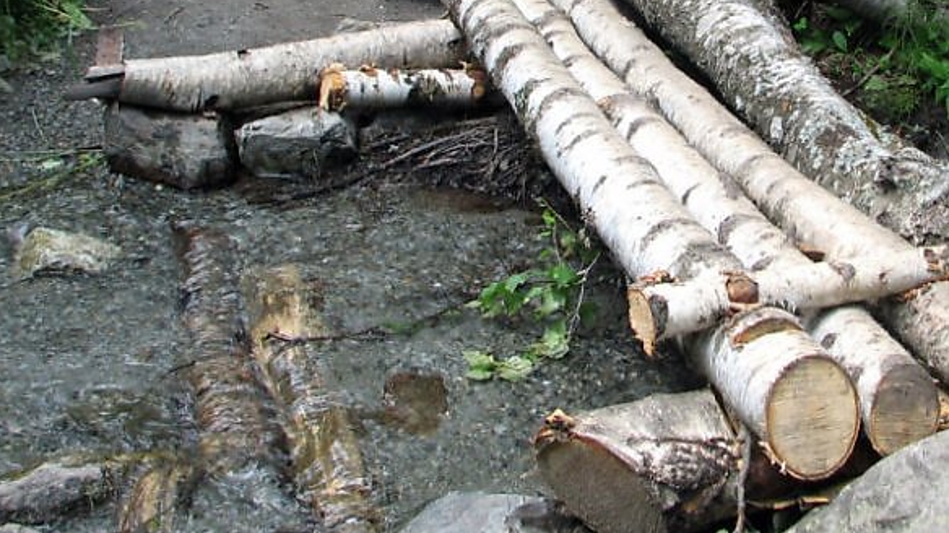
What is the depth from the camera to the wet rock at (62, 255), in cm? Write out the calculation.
Opposite edges: (16, 254), (121, 249)
Physical span across the line of sight ≈ 36.0 cm
Span in the image = √((121 - 16)² + (254 - 249)²) = 105 px
Focal length ≈ 1320 px
Depth = focal length × physical span / span in the image = 1320 × 36.0 / 105 = 452.6 cm
